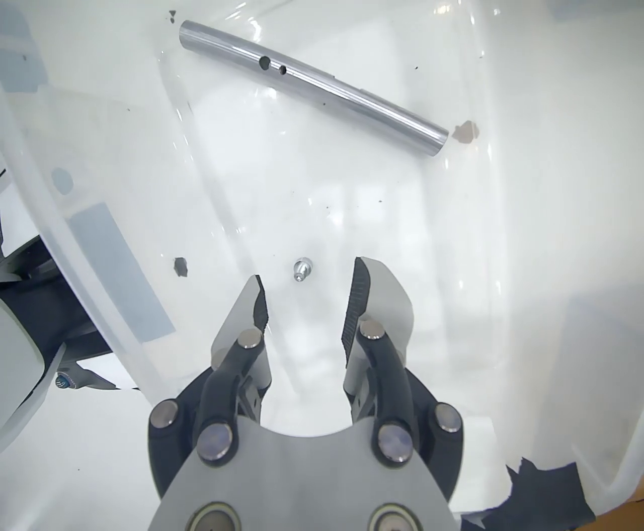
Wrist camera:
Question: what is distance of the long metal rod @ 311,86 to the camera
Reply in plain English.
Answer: From the viewpoint of this photo, the long metal rod @ 311,86 is 0.127 metres away.

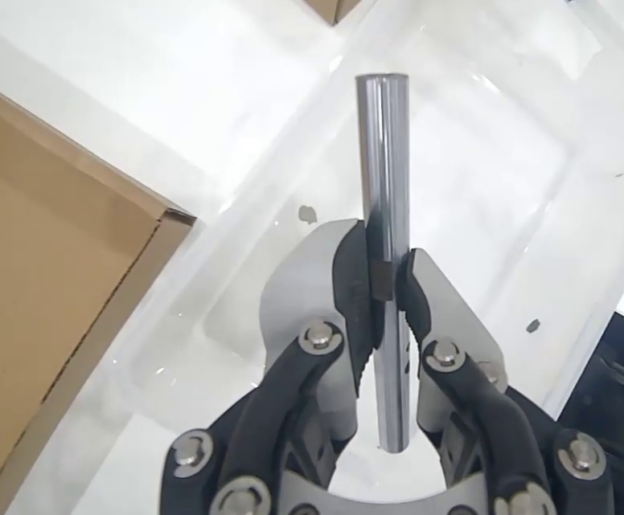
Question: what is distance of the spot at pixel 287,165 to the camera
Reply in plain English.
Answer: From the viewpoint of this photo, the spot at pixel 287,165 is 0.266 metres away.

